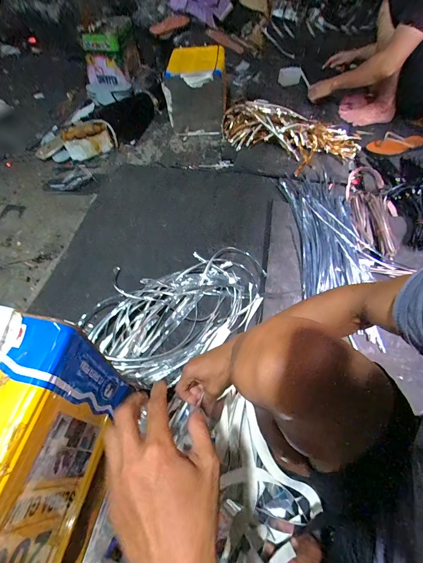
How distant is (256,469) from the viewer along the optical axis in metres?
0.52

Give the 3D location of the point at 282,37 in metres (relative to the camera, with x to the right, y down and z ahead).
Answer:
(0.478, -1.658, 1.795)

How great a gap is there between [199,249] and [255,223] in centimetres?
21.5

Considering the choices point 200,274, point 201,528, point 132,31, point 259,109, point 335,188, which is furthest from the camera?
point 132,31

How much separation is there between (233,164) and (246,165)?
0.197 feet

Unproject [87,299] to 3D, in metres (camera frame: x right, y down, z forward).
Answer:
(-0.368, 0.053, 0.785)

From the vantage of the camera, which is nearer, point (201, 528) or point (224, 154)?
point (201, 528)

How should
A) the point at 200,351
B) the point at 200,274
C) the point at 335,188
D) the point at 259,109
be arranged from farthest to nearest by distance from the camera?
the point at 259,109
the point at 335,188
the point at 200,274
the point at 200,351

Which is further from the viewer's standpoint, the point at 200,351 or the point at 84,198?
the point at 84,198

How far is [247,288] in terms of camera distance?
2.614ft

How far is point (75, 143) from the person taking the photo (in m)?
1.11

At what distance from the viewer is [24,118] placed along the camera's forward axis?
1.38 m

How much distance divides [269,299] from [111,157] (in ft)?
3.02

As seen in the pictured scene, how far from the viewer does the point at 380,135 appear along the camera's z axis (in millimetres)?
1216

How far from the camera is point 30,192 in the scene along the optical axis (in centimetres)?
105.9

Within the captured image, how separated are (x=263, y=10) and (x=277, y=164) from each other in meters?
1.69

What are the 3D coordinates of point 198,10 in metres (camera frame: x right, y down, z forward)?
(-0.080, -1.709, 1.667)

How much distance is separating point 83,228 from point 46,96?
41.31 inches

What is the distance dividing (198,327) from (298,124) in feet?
2.95

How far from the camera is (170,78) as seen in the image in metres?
1.06

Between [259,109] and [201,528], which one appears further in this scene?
[259,109]

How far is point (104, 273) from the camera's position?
81.8 centimetres

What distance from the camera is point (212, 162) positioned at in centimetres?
111.4
